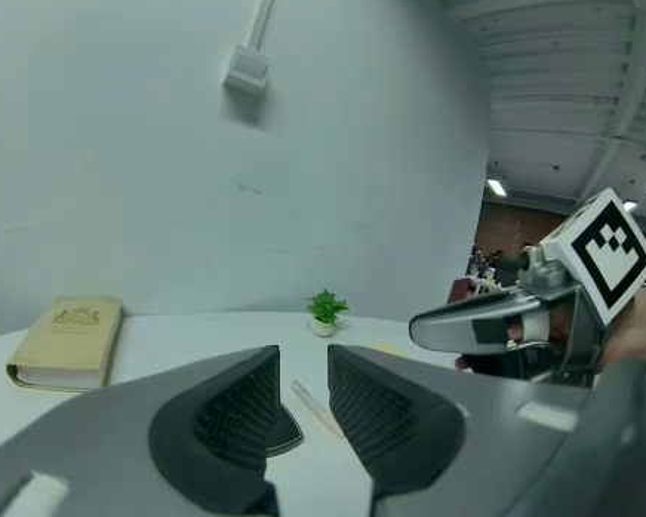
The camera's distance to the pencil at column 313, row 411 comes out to 321 mm.
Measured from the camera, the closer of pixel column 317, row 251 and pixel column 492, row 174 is pixel column 317, row 251.
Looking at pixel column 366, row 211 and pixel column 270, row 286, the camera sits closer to pixel column 270, row 286.
